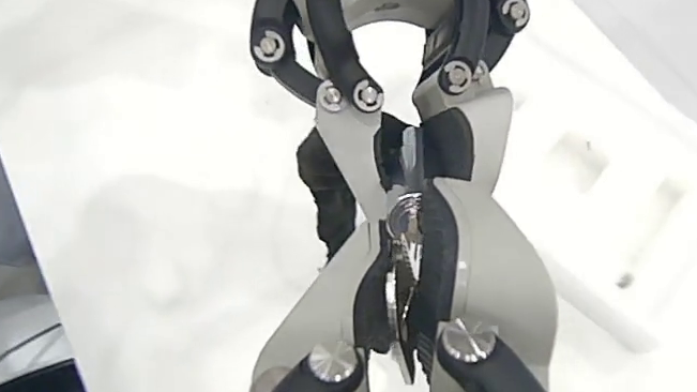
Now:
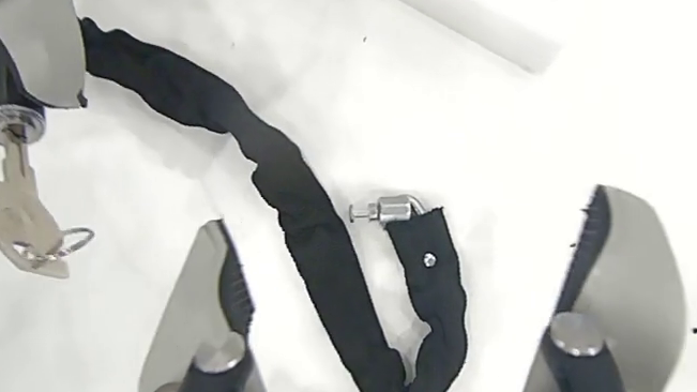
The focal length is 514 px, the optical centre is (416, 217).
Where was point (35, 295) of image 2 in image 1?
out of view
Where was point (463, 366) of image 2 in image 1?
out of view
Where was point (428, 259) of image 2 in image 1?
out of view
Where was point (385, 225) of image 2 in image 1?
out of view
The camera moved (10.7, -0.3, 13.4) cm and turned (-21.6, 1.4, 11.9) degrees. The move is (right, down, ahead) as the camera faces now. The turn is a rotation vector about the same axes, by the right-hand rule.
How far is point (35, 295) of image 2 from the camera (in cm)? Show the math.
In image 1: out of view, so can't triangulate
Depth: about 29.8 cm
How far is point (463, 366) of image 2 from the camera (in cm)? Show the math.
In image 1: out of view, so can't triangulate
Depth: about 30.2 cm
